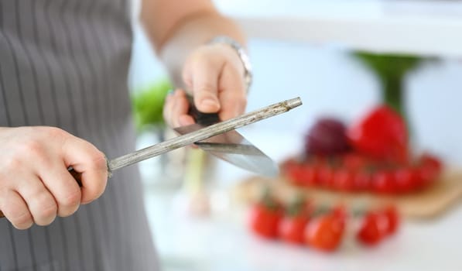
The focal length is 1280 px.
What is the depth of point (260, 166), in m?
1.508
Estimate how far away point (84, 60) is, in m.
1.785
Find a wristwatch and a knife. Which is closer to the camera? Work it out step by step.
Wristwatch: at (239, 53), depth ≈ 182.5 cm
Knife: at (229, 145), depth ≈ 152.0 cm
Depths: 152.0 < 182.5
Answer: knife
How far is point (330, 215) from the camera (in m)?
2.692
